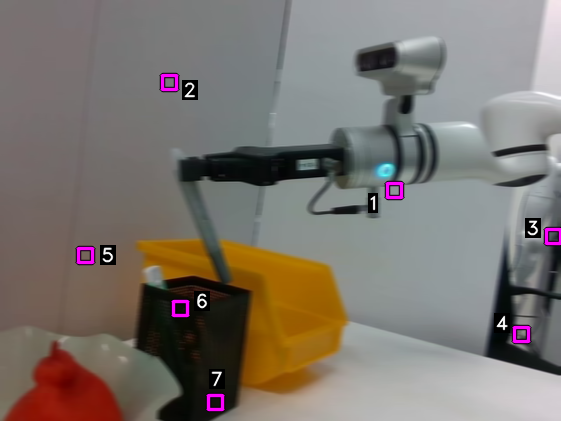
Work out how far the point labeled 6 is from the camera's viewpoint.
about 17 inches
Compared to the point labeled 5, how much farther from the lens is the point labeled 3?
about 63 inches
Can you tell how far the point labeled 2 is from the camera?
about 27 inches
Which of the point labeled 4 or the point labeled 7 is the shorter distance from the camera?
the point labeled 7
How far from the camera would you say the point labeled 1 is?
about 34 inches
